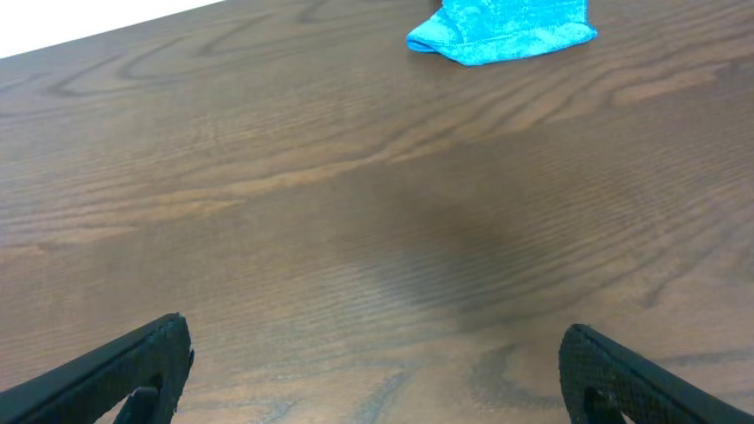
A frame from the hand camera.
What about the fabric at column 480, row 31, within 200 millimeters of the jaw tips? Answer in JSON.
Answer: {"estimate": false}
